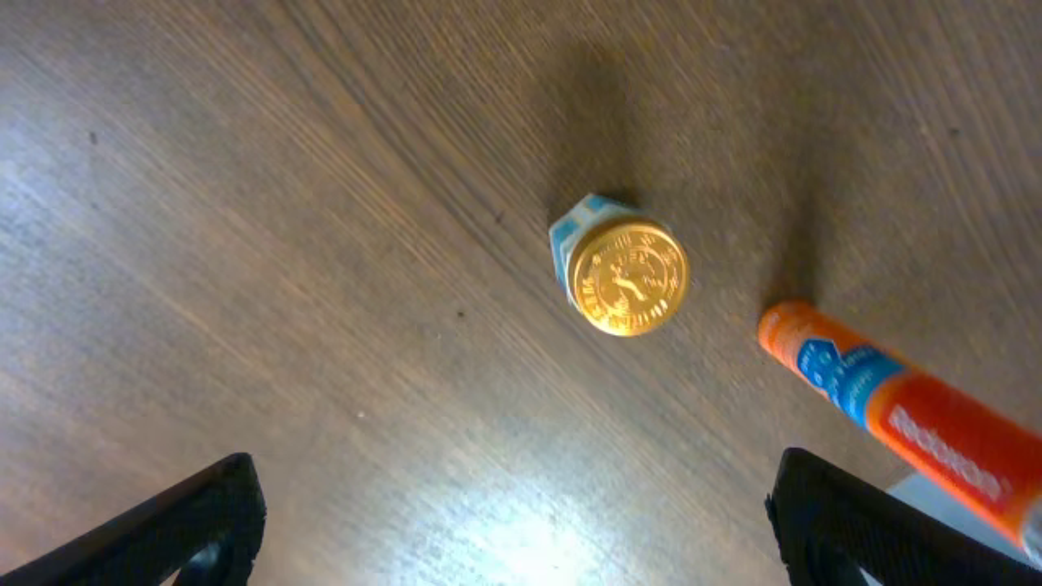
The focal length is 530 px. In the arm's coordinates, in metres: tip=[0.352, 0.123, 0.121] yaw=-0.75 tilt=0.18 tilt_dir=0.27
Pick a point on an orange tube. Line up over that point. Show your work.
Orange tube: at (953, 438)
Where the gripper would land: (490, 278)
Error right in the image ≈ 0.125 m
Error up in the image ≈ -0.020 m
Image right, in the arm's axes = (cos(yaw), sin(yaw)) = (cos(-0.75), sin(-0.75)) = (0.732, -0.682)
Image up, in the arm's axes = (-sin(yaw), cos(yaw)) = (0.682, 0.732)
Move = error right × image right + error up × image up = 0.125 × (0.732, -0.682) + (-0.020) × (0.682, 0.732) = (0.078, -0.100) m
Goal = tip + move = (0.352, 0.123) + (0.078, -0.100) = (0.430, 0.023) m
Distance to move = √(0.078² + (-0.100)²) = 0.127 m
Already lined up (within 0.02 m)? 0.127 ≥ 0.02, so no
